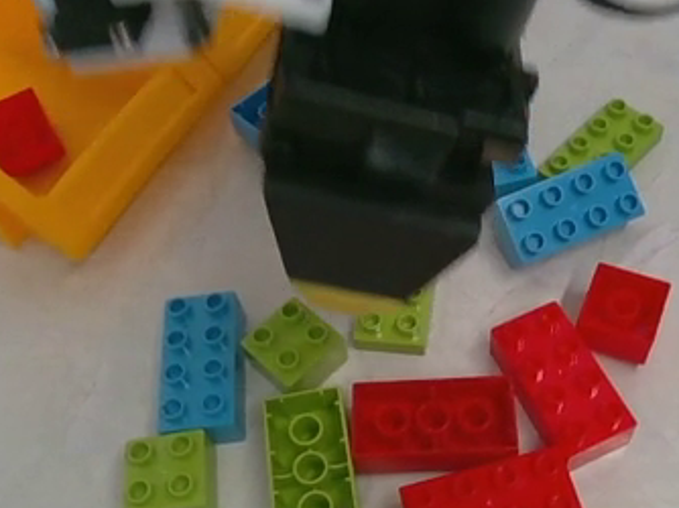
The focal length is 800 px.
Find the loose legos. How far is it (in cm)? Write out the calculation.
Location: (429, 423)
Opposite edges: (350, 428), (517, 421)
Size in pixels = √((517 − 350)² + (428 − 421)²) = 167 px
Actual size ≈ 6.5 cm
Distance from the camera = focal length × actual size / size in pixels = 800 × 6.5 / 167 = 31.1 cm
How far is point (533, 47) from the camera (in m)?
0.447
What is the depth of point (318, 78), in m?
0.180
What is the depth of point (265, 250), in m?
0.384
